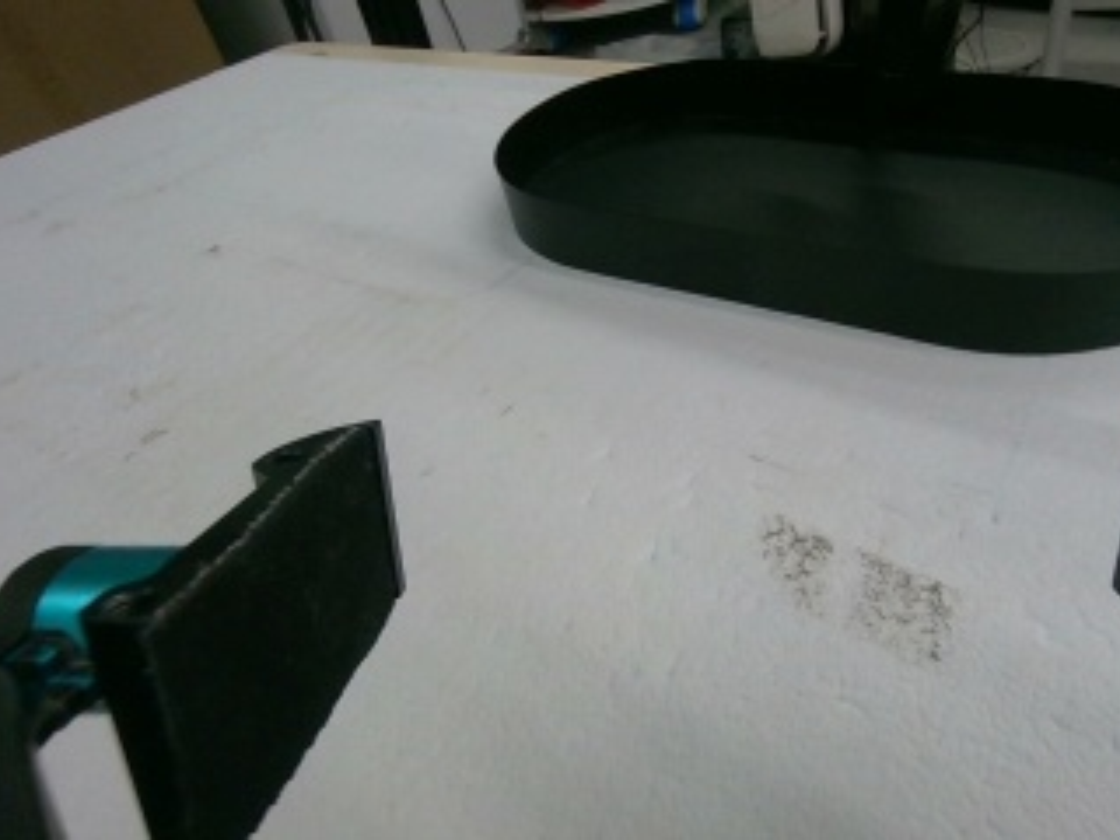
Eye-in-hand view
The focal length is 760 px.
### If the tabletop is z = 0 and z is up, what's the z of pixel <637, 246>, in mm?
17 millimeters

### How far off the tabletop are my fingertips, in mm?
72 millimeters

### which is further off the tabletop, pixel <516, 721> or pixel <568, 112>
Pixel <568, 112>

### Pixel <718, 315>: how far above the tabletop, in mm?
0 millimeters

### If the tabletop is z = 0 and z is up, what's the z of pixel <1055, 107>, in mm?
22 millimeters

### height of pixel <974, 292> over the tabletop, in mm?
22 millimeters

